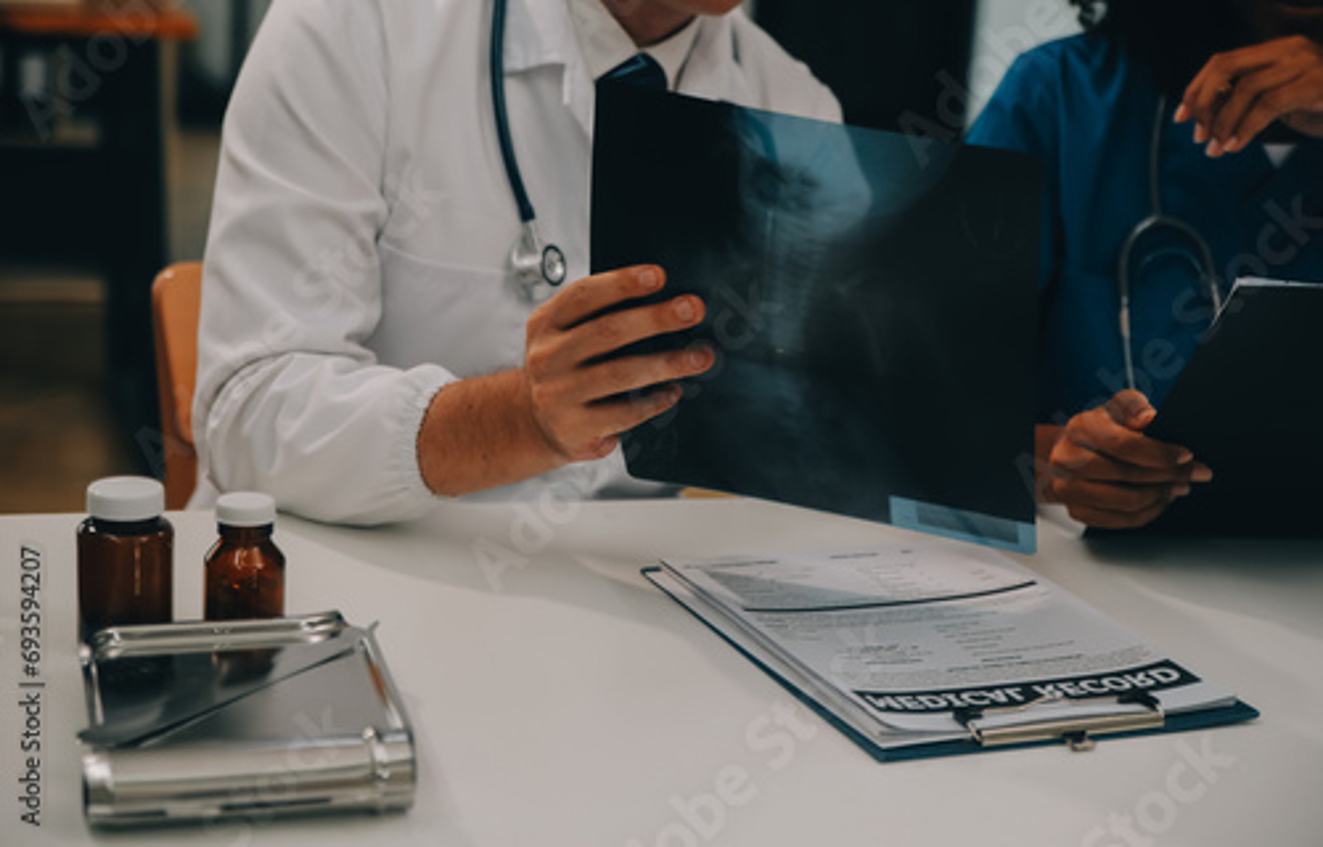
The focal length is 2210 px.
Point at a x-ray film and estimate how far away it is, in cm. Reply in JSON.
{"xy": [832, 311], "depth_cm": 141.0}
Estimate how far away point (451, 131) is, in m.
1.70
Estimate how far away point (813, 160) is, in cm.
138.7
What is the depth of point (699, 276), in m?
1.41
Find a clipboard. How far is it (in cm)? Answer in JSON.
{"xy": [967, 721], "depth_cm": 124.8}
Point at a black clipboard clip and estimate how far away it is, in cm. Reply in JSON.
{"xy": [1059, 723], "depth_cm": 125.4}
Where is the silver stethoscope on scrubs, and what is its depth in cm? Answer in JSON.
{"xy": [1160, 226], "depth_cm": 190.6}
